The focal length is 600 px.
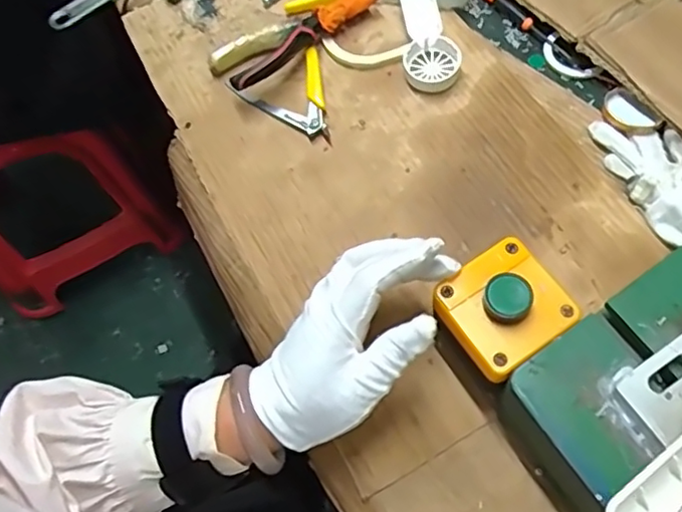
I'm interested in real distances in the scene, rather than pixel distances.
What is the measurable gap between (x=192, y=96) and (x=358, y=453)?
329 mm

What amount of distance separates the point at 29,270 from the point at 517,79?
35.85 inches

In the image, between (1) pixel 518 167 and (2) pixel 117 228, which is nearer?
(1) pixel 518 167

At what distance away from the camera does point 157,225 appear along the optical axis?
115.2 cm

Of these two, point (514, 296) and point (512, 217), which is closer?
point (514, 296)

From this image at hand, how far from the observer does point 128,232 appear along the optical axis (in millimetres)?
1143

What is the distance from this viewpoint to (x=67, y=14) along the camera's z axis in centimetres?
57.9

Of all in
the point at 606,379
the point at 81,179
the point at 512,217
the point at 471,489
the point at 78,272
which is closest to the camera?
the point at 606,379

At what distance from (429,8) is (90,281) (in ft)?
3.037

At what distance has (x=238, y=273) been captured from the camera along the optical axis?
46.6 centimetres

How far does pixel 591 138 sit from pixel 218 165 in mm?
303

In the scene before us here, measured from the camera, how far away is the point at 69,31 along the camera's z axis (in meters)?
0.601

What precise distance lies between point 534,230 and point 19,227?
0.936 metres

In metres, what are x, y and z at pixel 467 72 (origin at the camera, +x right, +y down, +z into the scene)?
(0.109, -0.158, 0.505)

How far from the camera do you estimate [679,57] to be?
478 millimetres

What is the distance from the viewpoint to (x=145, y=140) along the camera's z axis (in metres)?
0.906

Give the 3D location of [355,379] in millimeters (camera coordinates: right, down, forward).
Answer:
(8, 69, 345)

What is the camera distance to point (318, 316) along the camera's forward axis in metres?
0.364

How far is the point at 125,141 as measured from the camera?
901 millimetres

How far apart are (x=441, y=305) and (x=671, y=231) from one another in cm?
18.8

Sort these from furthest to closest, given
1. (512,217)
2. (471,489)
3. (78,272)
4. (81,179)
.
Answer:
(78,272)
(81,179)
(512,217)
(471,489)

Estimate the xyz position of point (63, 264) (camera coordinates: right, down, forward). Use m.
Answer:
(-0.491, 0.013, 1.117)

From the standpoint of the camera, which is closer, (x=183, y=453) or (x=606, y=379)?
(x=606, y=379)
